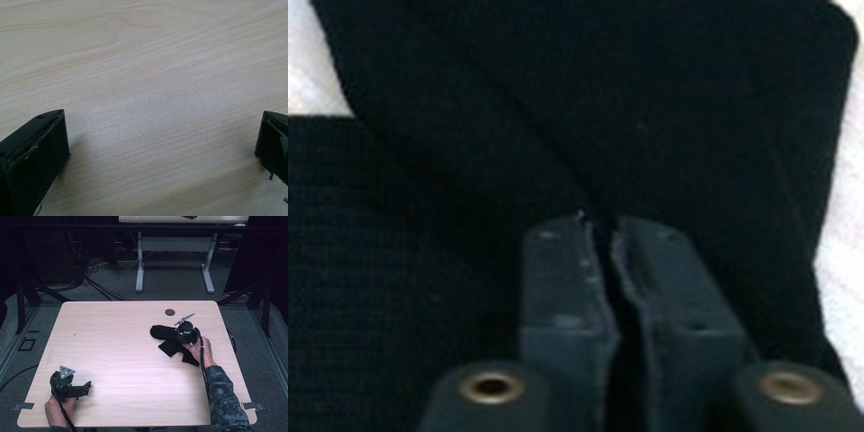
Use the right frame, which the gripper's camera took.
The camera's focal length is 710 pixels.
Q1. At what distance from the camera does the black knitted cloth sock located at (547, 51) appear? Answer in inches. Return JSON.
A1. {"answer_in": 4.8}

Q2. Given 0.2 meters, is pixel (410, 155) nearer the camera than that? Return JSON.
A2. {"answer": true}

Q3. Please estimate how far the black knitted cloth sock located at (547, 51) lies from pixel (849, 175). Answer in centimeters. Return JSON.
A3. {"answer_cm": 6.2}

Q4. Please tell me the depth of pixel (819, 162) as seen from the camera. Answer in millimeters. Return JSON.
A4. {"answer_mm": 127}

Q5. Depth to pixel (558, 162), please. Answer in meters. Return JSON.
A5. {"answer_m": 0.111}

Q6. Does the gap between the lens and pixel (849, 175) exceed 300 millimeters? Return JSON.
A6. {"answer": false}

